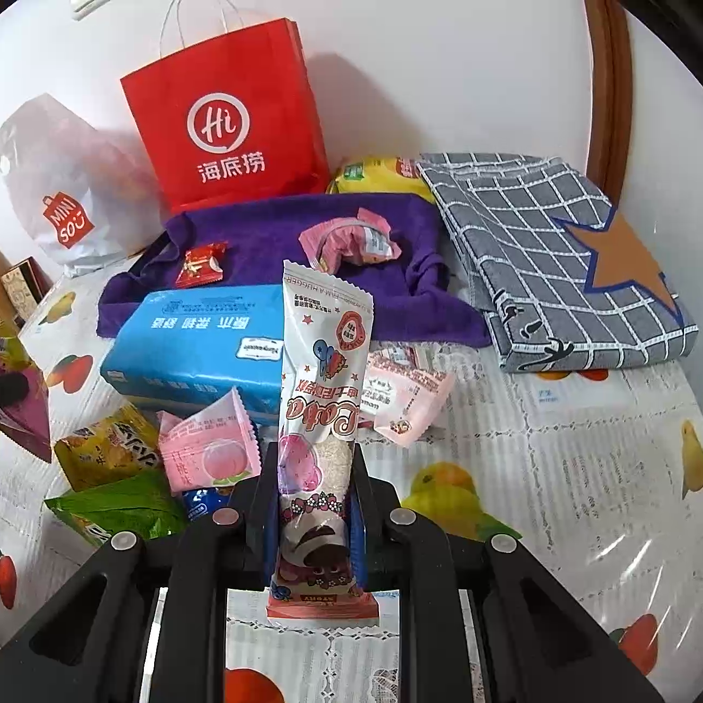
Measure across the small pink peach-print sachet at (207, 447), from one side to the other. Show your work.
Actual span ≈ 4.2 cm
Edges: (194, 414), (223, 486)
Apparent span = √((223 − 194)² + (486 − 414)²) = 78 px
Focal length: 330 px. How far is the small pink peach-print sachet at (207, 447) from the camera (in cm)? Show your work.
Depth = focal length × actual span ÷ apparent span = 330 × 4.2 ÷ 78 = 17.8 cm
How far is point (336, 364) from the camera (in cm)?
9.9
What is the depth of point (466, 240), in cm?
24.8
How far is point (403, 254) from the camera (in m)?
0.297
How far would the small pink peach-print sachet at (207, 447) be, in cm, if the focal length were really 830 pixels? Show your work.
Depth = focal length × actual span ÷ apparent span = 830 × 4.2 ÷ 78 = 44.7 cm
